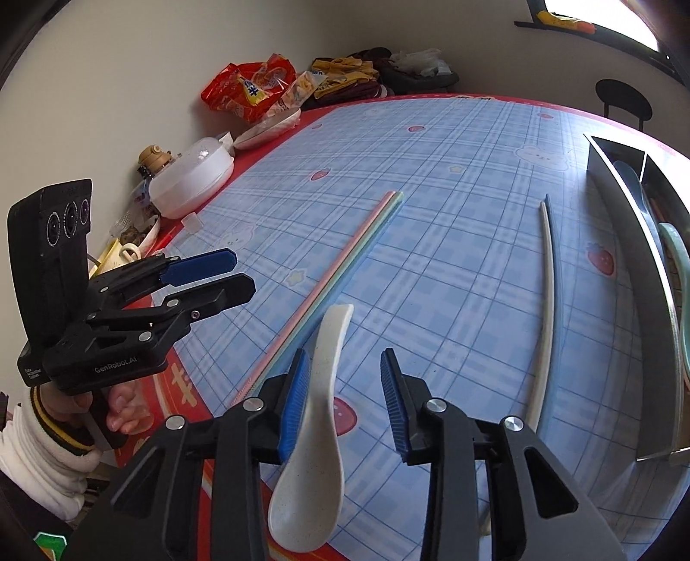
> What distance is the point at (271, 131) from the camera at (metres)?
0.538 metres
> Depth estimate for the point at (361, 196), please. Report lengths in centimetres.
25.7 centimetres
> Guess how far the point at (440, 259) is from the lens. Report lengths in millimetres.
174 millimetres
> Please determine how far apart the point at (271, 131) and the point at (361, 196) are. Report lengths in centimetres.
44.0 centimetres
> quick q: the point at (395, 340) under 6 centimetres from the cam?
no
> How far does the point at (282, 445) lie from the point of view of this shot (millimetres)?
64 millimetres
